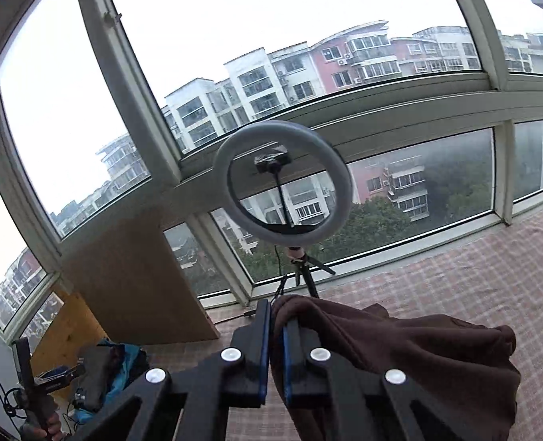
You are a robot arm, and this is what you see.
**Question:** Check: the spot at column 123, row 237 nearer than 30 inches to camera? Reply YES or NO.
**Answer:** YES

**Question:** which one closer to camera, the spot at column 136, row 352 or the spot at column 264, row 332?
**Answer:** the spot at column 264, row 332

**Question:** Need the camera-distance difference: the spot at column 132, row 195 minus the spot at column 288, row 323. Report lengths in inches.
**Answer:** 18.0 inches

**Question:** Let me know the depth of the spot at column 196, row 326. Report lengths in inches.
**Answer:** 24.8 inches

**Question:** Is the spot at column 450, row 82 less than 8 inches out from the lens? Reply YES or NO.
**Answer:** NO

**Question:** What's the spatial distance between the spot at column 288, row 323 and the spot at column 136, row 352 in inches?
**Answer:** 29.1 inches

